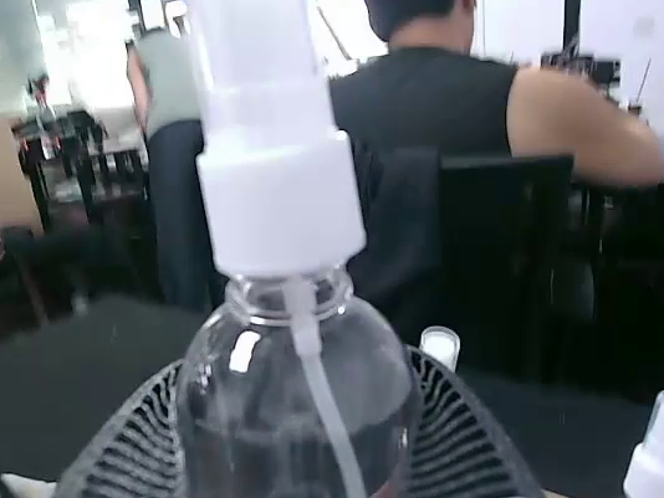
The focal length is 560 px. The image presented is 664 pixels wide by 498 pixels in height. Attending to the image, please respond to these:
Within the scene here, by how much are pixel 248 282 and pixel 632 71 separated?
7.141 feet

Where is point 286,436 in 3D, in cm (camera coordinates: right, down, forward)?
(-0.8, 3.1, 9.4)

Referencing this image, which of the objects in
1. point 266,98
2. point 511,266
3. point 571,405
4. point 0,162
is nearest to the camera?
point 266,98

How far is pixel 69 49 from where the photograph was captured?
2788mm

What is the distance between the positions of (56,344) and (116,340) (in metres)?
0.07

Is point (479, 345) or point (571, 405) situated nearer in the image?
point (571, 405)

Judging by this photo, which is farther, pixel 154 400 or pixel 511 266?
pixel 511 266

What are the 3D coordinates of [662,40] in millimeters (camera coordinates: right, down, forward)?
(1062, -672, 1830)

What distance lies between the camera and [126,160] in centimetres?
222.6

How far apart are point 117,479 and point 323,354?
3.8 centimetres

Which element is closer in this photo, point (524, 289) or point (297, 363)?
point (297, 363)

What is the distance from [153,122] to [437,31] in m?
1.28

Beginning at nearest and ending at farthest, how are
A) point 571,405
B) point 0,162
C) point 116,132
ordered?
point 571,405, point 0,162, point 116,132

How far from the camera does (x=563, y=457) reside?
380 mm

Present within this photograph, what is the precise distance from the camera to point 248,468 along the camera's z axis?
95mm

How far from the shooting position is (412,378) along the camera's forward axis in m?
0.11

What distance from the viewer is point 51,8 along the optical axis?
272.5 cm

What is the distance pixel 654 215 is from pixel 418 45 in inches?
39.42

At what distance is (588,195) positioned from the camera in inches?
49.46

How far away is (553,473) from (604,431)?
60 mm

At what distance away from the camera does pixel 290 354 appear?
96 millimetres

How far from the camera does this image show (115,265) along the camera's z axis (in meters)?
2.07

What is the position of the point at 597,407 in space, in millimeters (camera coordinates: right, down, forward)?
(201, 121, 427)
